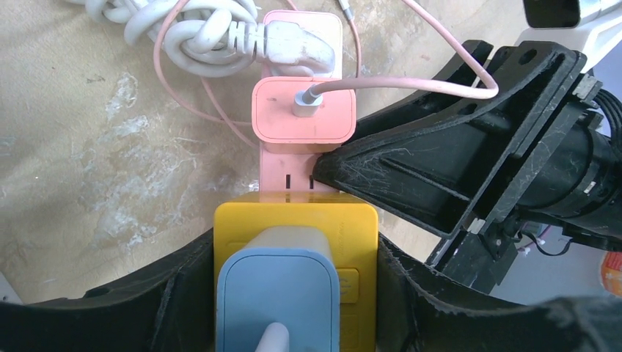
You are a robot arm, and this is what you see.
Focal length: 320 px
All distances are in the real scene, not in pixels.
direct distance the spot at <409, 208>–the spot at <70, 193>	21 cm.
point-to-point distance the spot at <65, 70>–the spot at <35, 210>	9 cm.
which nearer the spot at <240, 281> or the spot at <35, 210>	The spot at <240, 281>.
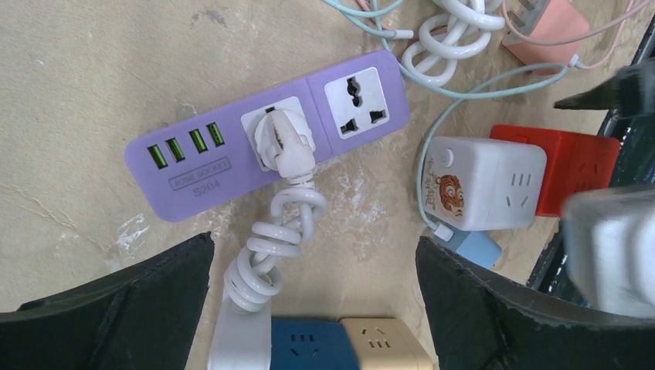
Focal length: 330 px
direct distance the spot at <620, 171>–the spot at <398, 168>	25 cm.
point-to-point distance the spot at <64, 262>–the spot at <79, 166>	6 cm.
